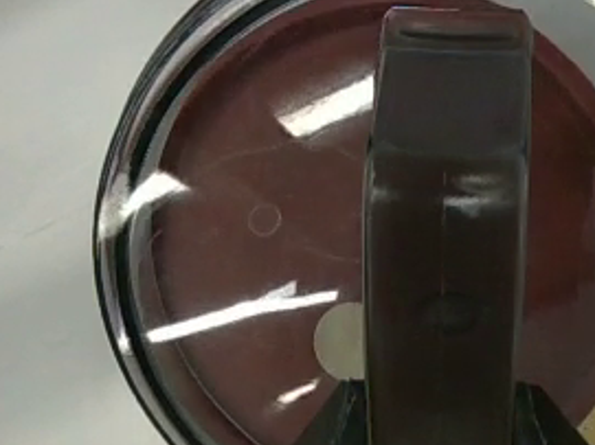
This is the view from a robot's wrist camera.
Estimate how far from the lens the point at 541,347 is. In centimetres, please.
16.9 cm
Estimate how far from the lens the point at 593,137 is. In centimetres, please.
15.9 cm
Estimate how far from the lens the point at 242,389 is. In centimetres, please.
18.9 cm
